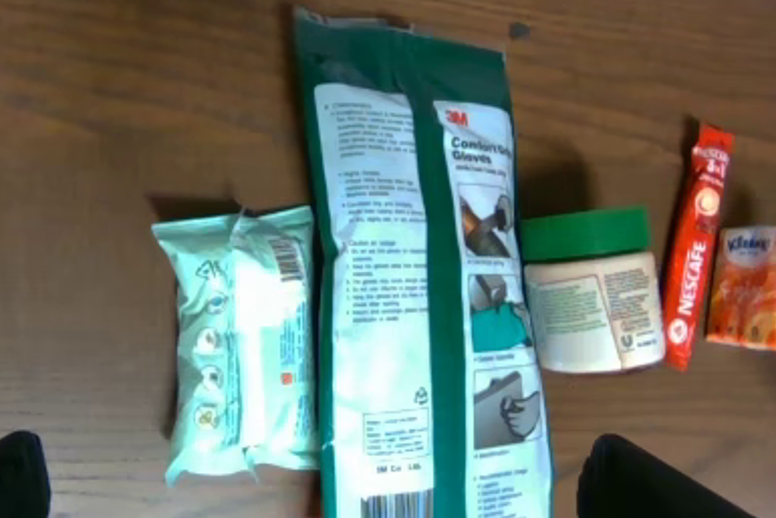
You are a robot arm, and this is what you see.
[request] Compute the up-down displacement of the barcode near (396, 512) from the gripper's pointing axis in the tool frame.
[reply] Down by 0.167 m.
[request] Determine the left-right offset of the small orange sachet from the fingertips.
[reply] Right by 0.273 m.
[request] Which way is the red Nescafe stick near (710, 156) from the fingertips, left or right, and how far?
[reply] Right by 0.252 m.
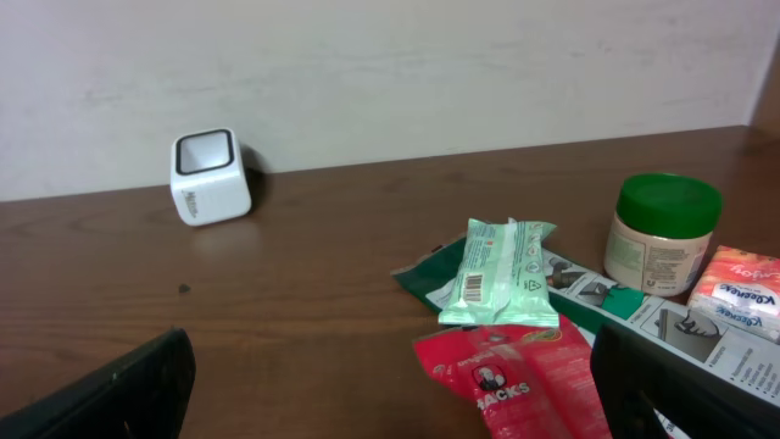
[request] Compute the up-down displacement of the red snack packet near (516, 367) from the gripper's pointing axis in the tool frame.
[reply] Down by 0.100 m.
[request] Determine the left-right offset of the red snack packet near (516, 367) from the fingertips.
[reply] Right by 0.074 m.
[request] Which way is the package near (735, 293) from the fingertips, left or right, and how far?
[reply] Right by 0.246 m.
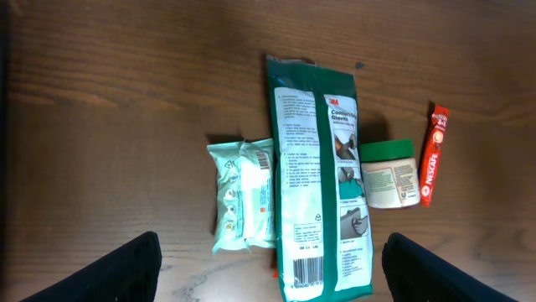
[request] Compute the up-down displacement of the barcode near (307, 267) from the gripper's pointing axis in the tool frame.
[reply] Down by 0.170 m.
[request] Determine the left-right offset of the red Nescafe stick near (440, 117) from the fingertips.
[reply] Right by 0.260 m.
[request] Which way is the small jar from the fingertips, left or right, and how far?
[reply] Right by 0.142 m.
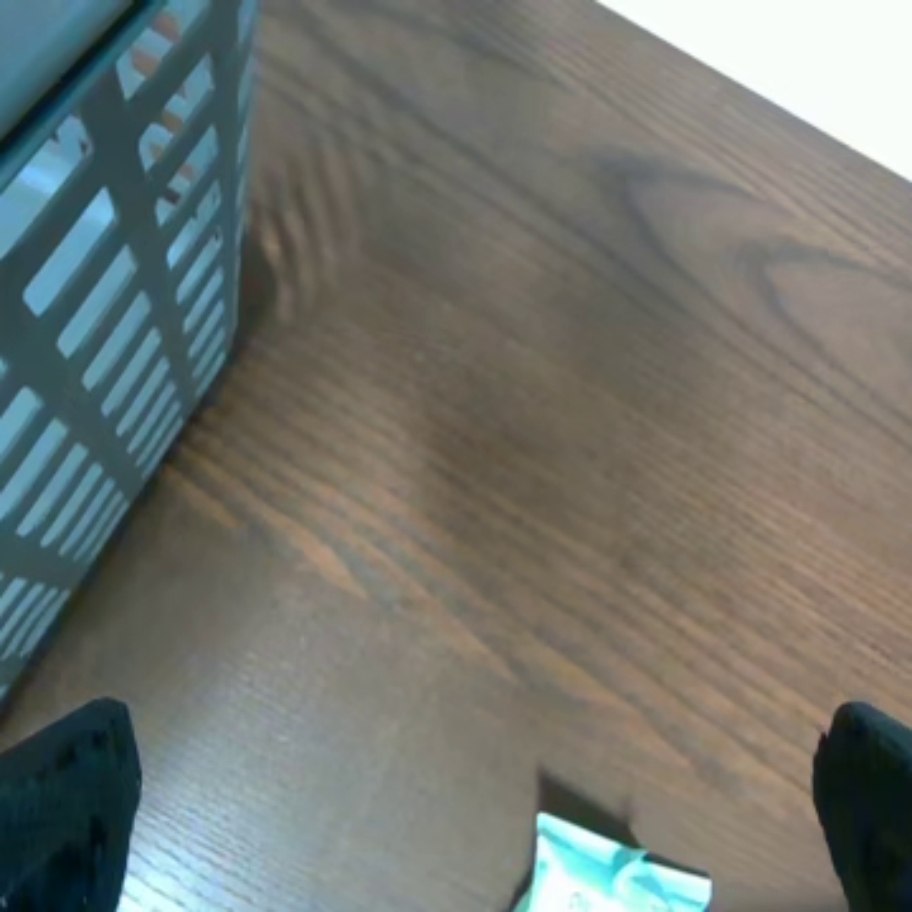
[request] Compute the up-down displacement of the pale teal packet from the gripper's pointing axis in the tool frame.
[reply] Down by 0.209 m.
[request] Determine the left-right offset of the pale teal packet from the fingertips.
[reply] Right by 0.049 m.
